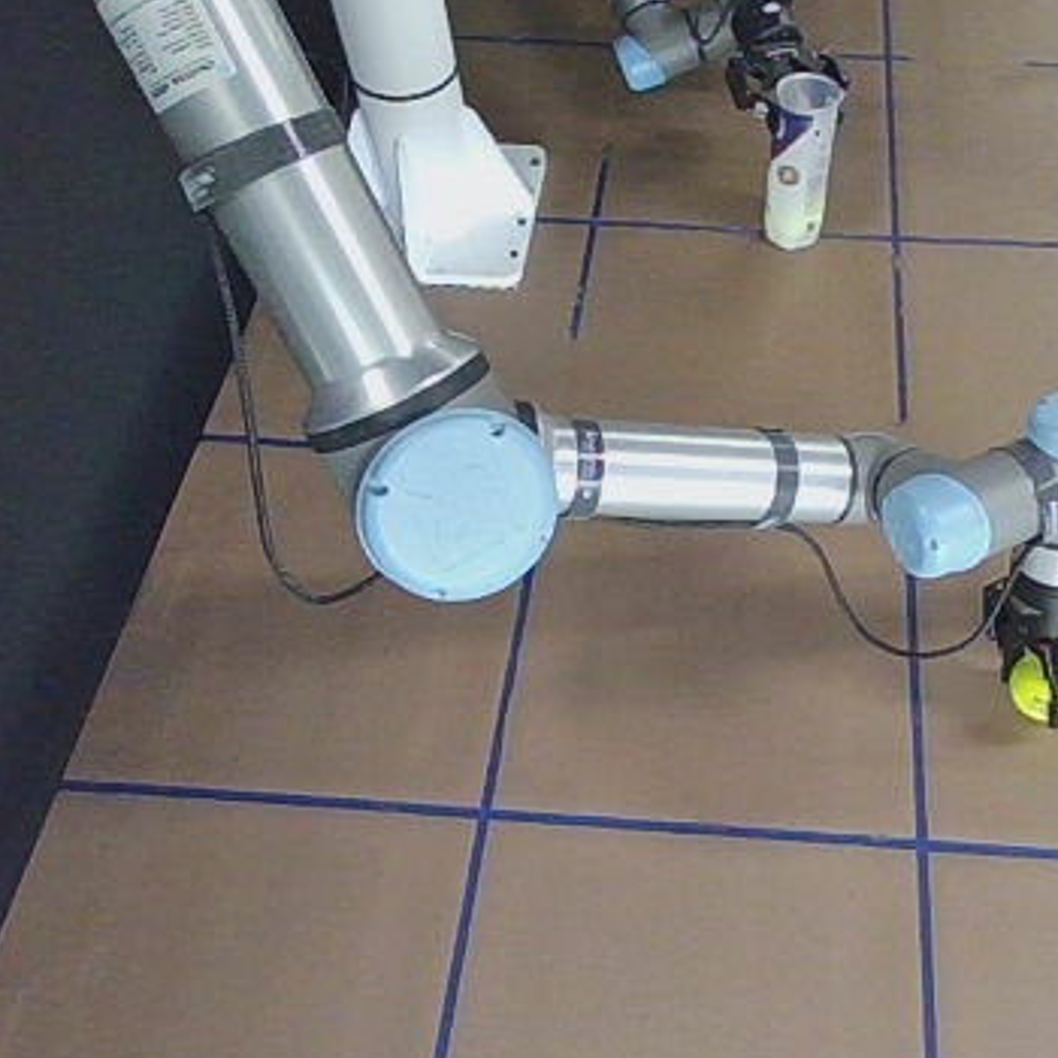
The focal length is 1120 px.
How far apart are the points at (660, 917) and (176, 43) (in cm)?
75.3
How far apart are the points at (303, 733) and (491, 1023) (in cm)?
32.8
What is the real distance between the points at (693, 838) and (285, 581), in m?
0.504
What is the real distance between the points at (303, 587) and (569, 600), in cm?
27.4
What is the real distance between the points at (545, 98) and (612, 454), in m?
0.984
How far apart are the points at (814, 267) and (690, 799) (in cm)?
71.6
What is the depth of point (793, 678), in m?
1.100
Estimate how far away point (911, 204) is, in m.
1.503
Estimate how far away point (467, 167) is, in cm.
137.4
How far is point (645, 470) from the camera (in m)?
0.845
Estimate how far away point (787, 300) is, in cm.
140.5
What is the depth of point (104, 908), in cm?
97.7
